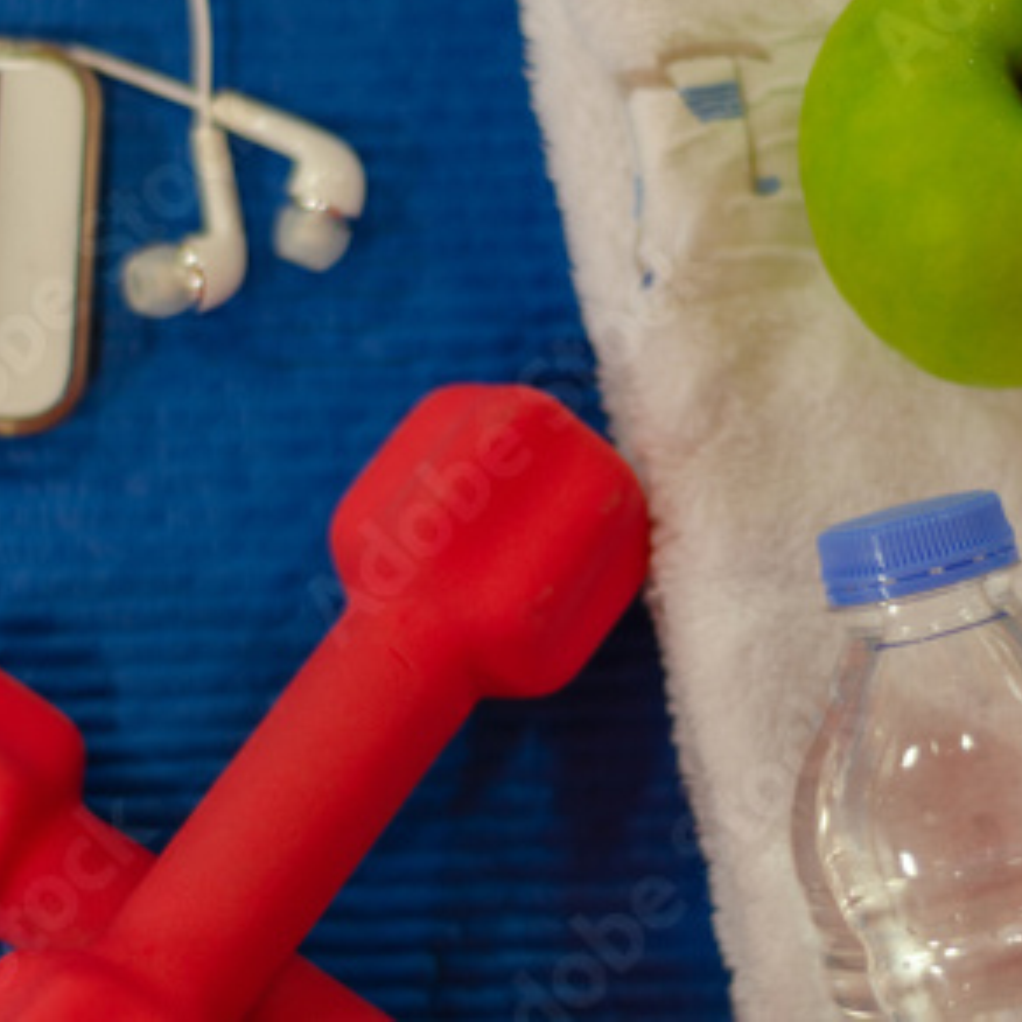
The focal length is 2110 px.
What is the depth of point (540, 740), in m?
0.397
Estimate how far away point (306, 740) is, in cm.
35.2
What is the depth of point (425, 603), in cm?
35.8
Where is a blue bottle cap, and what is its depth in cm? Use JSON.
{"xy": [915, 547], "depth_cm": 33.7}
